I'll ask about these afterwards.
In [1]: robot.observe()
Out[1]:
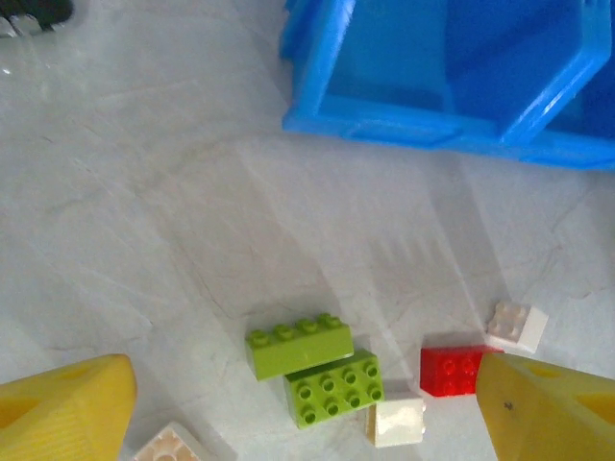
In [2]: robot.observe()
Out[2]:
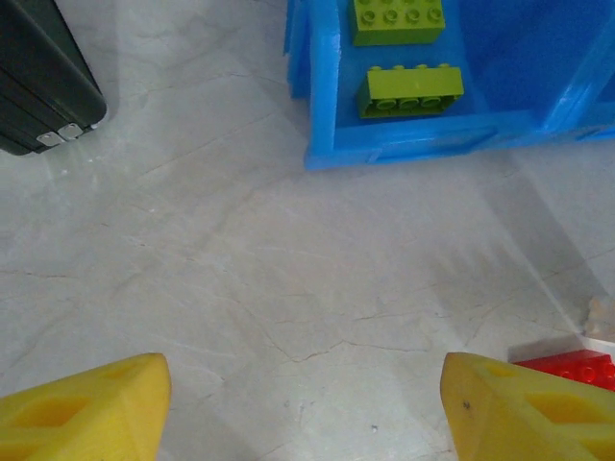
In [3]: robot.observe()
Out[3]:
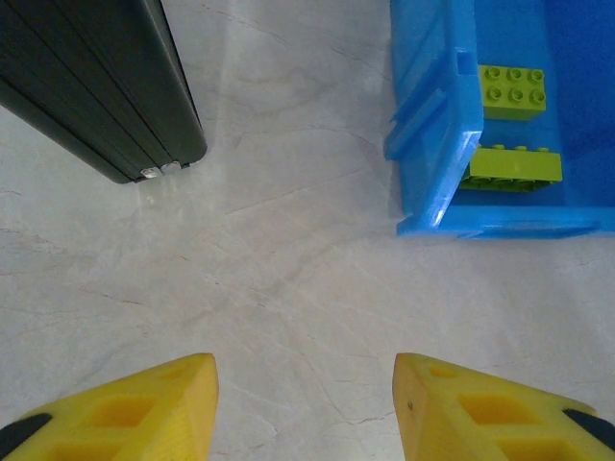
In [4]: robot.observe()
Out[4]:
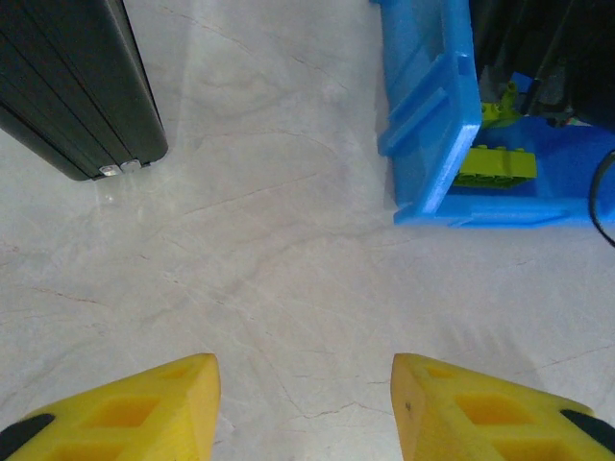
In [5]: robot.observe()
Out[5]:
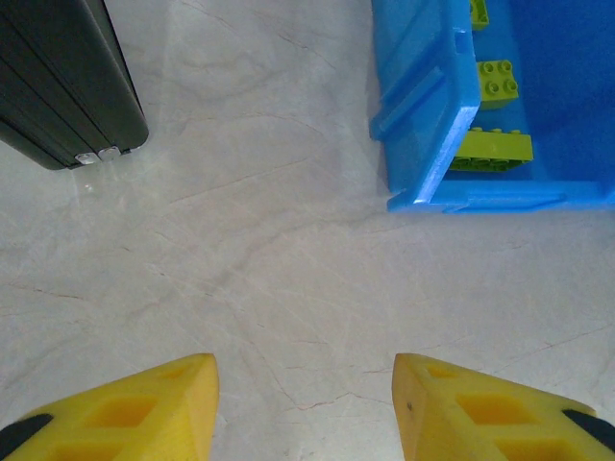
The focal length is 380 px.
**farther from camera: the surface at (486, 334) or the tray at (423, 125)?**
The surface at (486, 334)

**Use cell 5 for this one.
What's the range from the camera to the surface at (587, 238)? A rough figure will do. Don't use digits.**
Thirty-one centimetres

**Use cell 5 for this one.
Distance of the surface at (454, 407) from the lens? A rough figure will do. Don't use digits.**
Six centimetres

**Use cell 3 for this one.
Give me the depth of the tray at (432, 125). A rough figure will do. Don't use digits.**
Nineteen centimetres

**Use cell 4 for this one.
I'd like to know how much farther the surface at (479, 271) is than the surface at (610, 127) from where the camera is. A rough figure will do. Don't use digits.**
Eleven centimetres

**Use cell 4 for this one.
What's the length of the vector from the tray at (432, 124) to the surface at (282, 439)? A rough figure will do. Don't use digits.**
Twenty-two centimetres

